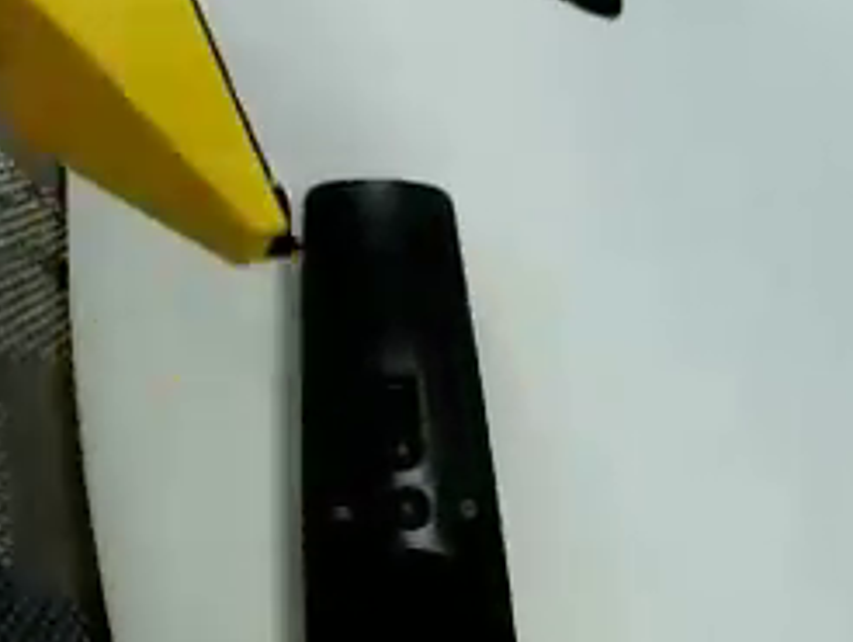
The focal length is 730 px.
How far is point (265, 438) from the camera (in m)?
0.15
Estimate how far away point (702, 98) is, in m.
0.22
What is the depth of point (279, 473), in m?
0.15
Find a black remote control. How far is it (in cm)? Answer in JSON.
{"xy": [407, 577], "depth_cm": 11.7}
